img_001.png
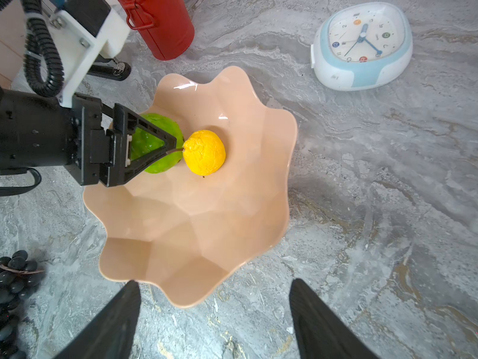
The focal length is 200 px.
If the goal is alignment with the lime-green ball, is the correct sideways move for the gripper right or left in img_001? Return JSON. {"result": "left"}
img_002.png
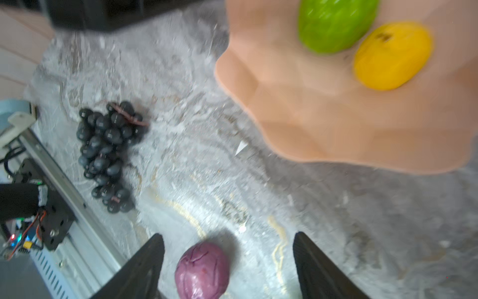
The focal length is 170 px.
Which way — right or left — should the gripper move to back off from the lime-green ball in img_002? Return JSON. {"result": "left"}
